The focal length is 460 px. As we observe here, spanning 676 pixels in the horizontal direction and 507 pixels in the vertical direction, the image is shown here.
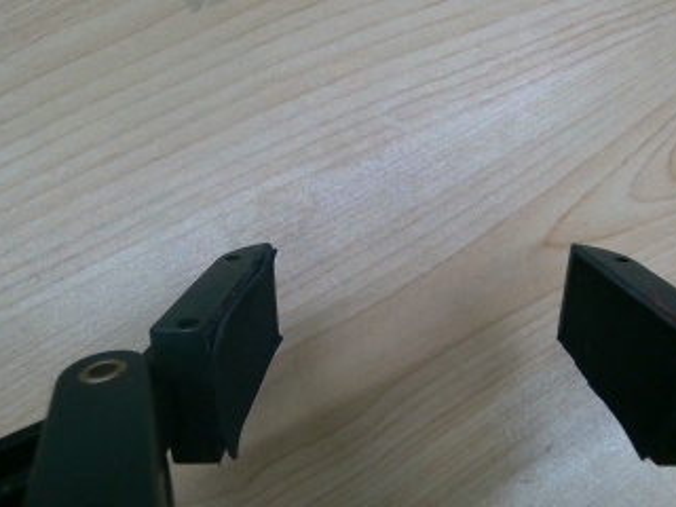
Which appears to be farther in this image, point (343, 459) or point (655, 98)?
point (655, 98)

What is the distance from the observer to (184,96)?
0.140 metres

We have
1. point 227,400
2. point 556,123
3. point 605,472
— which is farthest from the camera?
point 556,123

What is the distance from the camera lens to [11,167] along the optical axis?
0.135m

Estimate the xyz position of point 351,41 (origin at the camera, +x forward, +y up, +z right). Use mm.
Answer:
(145, 67, 5)

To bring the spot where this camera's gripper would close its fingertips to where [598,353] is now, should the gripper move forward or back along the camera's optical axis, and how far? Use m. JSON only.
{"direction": "back", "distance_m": 0.029}

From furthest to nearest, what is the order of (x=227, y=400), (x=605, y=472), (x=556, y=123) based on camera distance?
(x=556, y=123)
(x=605, y=472)
(x=227, y=400)

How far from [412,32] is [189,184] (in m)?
0.085

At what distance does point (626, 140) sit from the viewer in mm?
132

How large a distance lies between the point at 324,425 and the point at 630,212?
4.10 inches

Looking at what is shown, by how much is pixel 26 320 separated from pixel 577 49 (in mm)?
178

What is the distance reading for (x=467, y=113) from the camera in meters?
0.136

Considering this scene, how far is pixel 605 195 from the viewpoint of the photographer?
12.7cm

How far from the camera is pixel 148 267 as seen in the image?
0.413 ft

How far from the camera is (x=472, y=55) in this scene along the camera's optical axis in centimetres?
14.2

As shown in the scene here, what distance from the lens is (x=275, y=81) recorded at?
14.1 cm

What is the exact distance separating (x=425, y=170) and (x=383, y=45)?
1.77 inches

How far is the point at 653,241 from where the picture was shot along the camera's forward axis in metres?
0.123

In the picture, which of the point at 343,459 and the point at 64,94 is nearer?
the point at 343,459

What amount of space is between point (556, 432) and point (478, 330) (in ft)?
0.103

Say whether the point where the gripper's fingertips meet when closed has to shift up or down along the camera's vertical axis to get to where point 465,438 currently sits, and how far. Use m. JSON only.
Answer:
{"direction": "down", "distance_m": 0.038}

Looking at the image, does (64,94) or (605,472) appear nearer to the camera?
(605,472)

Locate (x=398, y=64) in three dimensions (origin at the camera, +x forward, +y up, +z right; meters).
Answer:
(0.142, 0.059, 0.019)

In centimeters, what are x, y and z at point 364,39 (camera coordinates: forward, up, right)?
(14.5, 6.8, 0.9)

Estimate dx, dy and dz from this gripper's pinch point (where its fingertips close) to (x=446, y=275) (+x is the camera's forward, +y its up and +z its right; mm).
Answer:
(10, 2, 10)

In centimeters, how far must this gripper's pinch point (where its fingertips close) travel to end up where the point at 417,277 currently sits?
1.1
